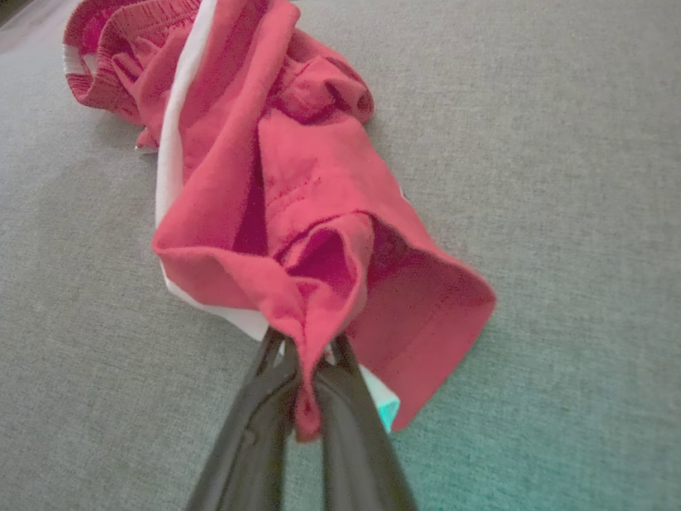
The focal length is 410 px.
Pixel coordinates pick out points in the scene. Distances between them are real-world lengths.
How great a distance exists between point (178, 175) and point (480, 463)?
0.15 m

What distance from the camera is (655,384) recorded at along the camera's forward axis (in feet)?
0.40

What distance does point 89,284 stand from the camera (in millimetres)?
185

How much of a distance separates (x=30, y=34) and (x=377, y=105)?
2166 millimetres

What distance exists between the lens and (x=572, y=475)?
0.376 feet

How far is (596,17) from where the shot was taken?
23.9cm

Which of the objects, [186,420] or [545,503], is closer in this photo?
[545,503]

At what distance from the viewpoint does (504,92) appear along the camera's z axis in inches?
8.11

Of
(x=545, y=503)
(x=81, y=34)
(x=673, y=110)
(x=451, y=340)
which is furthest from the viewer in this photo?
(x=81, y=34)

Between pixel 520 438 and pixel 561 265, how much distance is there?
62mm

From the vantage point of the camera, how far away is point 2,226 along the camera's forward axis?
0.744 ft

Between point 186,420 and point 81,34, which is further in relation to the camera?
point 81,34

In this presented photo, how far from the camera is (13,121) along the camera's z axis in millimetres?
307

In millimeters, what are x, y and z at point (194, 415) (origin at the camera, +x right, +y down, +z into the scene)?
(-54, 59, 142)

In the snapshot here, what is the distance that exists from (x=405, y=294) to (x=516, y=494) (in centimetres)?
6.5

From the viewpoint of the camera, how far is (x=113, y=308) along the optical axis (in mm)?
175

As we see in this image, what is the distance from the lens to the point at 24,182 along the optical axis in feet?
0.81

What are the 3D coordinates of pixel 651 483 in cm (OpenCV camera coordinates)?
(8.4, 6.1, 11.1)

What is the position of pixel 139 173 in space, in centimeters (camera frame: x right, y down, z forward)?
(-11.4, -4.7, 22.4)

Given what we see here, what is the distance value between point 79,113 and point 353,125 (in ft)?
0.77

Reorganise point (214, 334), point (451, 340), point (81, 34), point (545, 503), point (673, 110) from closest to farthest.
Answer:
point (545, 503) < point (451, 340) < point (214, 334) < point (673, 110) < point (81, 34)

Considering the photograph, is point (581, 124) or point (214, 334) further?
point (581, 124)

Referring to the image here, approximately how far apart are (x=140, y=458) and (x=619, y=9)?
1.075 feet
